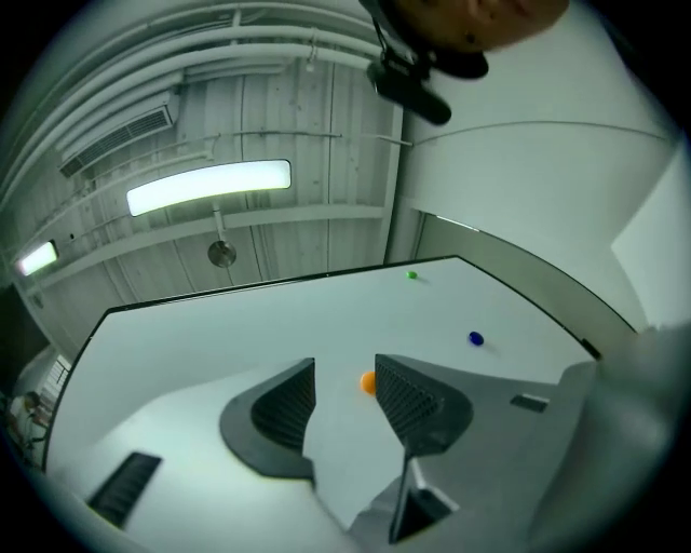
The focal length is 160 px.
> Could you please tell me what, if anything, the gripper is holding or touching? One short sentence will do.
The gripper's jaws are open and don't appear to be holding anything.
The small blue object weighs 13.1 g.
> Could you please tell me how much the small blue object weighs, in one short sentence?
The small blue object weighs 13.1 g.
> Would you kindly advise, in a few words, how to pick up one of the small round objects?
Grip its sides gently and lift slowly.
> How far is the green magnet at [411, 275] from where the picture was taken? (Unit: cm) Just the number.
41.9
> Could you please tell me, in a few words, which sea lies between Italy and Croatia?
The Adriatic Sea
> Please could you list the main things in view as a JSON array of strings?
["gripper jaws", "white board or panel", "small round coloured objects", "ceiling lights", "pipes", "vent or air-conditioning unit", "walls"]
